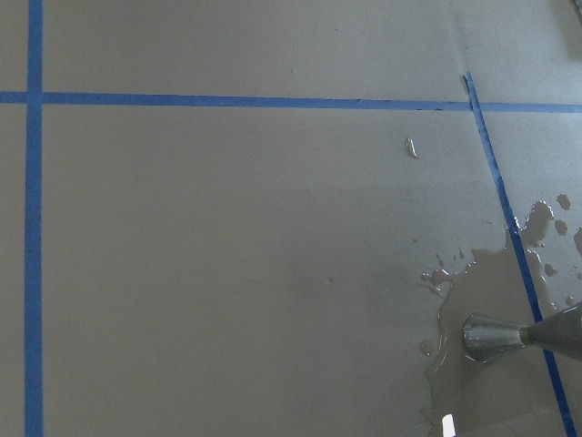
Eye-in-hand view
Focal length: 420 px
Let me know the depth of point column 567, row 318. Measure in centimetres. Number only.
28.0
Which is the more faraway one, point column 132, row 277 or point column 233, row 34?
point column 233, row 34
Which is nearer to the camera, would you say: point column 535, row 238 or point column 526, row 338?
point column 526, row 338
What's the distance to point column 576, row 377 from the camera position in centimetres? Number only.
37.7
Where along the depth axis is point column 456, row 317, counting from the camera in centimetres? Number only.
35.9
